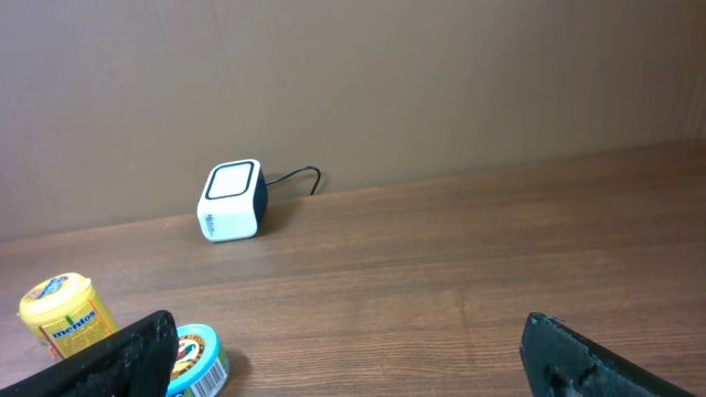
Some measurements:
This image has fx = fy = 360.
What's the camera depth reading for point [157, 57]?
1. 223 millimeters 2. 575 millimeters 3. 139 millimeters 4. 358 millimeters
2.
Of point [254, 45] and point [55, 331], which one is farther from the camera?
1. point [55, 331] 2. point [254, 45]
2.
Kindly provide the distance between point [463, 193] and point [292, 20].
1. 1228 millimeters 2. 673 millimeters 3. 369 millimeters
3.
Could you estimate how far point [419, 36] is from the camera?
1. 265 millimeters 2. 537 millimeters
2.
